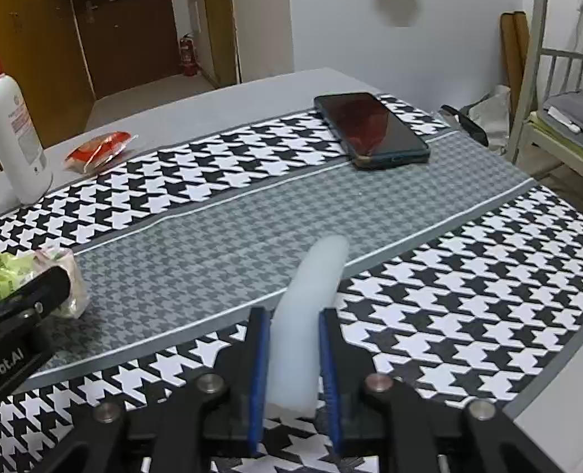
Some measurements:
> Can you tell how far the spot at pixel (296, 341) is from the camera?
It's 119 mm away.
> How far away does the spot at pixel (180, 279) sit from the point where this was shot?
Looks like 215 mm.
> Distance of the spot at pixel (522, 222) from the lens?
It's 231 mm away.
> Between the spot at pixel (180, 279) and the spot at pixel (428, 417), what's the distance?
It's about 184 mm.
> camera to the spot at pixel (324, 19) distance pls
Its depth is about 1158 mm.
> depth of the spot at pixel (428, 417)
The depth is 62 mm.
